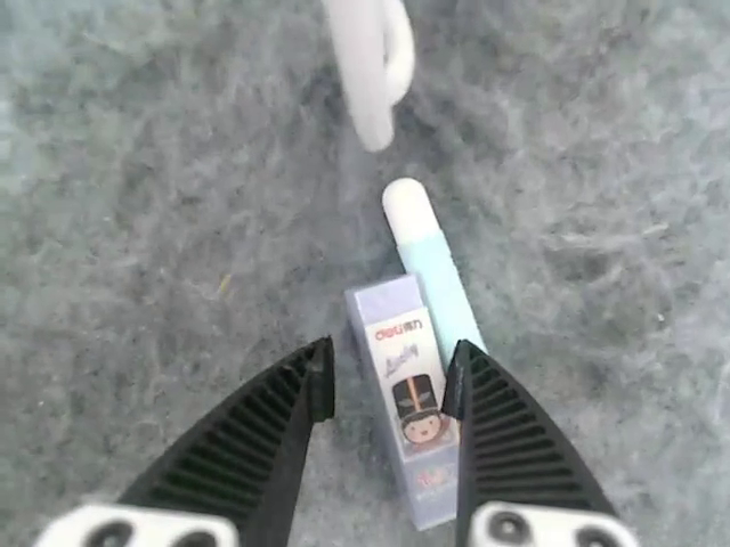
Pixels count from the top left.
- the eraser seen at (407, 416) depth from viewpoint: 5 inches
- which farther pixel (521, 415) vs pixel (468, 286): Pixel (468, 286)
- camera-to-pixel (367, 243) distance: 5 inches
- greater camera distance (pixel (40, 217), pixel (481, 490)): Pixel (40, 217)
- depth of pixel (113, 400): 5 inches
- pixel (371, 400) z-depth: 5 inches
